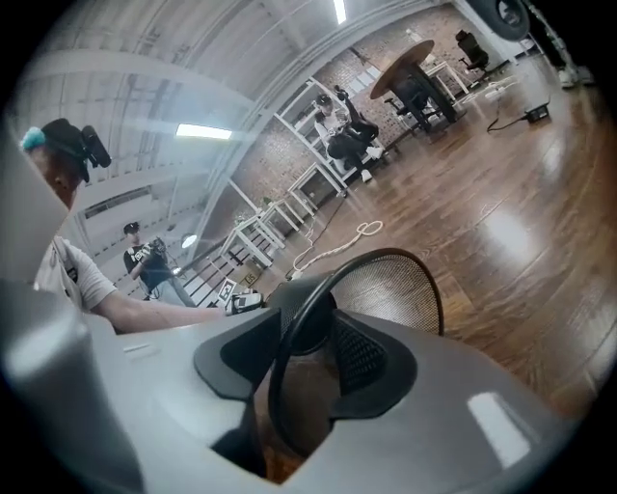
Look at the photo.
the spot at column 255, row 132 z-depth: 2.89 m
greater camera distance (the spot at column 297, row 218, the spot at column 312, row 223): the spot at column 297, row 218
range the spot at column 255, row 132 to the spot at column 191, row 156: 1.57 m
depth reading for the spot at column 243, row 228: 1.97 m
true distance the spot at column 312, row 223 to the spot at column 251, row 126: 2.98 m
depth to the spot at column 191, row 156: 2.30 m
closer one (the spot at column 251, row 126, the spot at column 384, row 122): the spot at column 384, row 122
